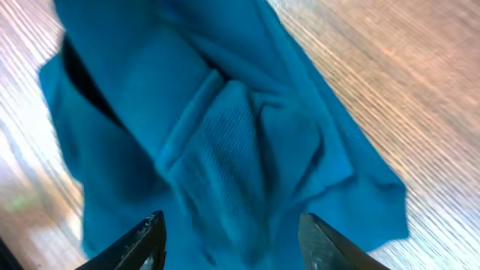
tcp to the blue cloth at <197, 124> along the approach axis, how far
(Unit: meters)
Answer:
0.078
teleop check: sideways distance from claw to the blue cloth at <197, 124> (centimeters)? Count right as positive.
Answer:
-2.7
